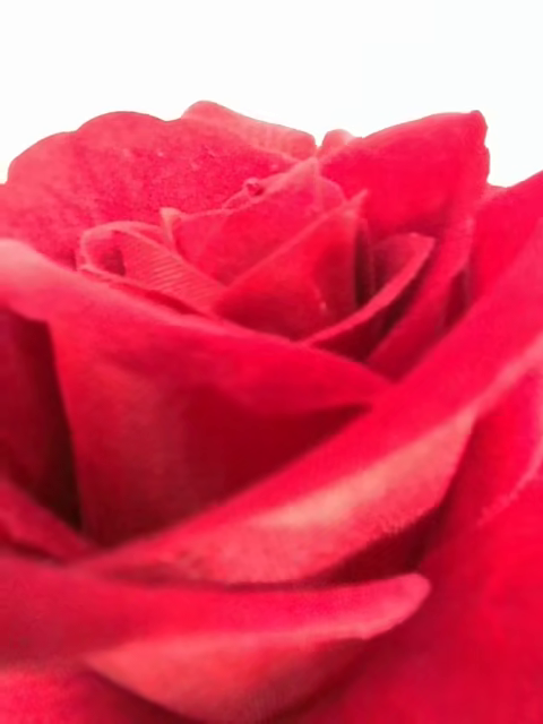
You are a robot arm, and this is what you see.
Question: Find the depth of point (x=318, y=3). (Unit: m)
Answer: Approx. 0.222 m.

